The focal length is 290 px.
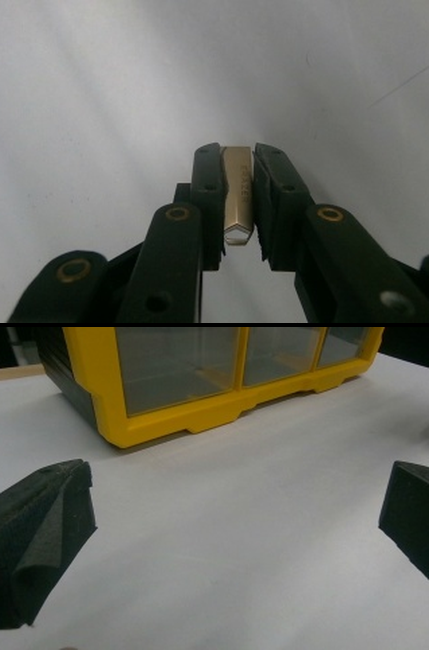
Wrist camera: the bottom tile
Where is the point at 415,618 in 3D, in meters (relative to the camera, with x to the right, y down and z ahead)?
(0.104, 0.066, 0.145)

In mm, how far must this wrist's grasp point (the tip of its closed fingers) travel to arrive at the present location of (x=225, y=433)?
171

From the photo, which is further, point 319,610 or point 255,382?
point 255,382

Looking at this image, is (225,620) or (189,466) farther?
(189,466)

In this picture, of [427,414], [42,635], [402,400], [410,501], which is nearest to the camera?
[410,501]

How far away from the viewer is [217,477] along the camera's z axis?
22.3 centimetres

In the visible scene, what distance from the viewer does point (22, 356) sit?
127.3 cm

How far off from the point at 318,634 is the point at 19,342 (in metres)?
1.565

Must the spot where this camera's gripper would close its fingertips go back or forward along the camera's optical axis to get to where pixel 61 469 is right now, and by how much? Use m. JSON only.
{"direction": "back", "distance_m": 0.026}

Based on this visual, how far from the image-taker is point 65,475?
0.256 feet

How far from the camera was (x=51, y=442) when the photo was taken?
9.54 inches

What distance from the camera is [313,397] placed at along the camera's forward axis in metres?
0.354

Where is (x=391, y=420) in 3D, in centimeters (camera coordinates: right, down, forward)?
(20.2, -7.7, 32.3)

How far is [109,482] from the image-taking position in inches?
8.24

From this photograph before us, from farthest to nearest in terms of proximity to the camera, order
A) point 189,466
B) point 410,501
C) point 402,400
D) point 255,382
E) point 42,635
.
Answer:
point 402,400
point 255,382
point 189,466
point 42,635
point 410,501

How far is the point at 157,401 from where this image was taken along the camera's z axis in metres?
0.231

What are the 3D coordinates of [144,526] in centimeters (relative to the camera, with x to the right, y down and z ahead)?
(-4.3, 2.3, 18.0)

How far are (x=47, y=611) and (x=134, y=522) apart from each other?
2.53 inches

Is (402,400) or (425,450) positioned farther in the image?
(402,400)

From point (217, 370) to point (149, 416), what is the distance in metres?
0.076

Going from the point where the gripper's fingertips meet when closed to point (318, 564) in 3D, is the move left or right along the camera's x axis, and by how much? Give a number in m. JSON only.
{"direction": "right", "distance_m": 0.052}

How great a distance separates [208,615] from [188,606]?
0.43 inches

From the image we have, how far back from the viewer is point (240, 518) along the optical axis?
191 mm

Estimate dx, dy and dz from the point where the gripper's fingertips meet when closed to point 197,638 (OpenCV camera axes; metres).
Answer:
(-0.015, 0.072, 0.024)

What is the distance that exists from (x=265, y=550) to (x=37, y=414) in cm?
24.3

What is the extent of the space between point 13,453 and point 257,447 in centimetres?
19.7

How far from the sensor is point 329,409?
0.331 m
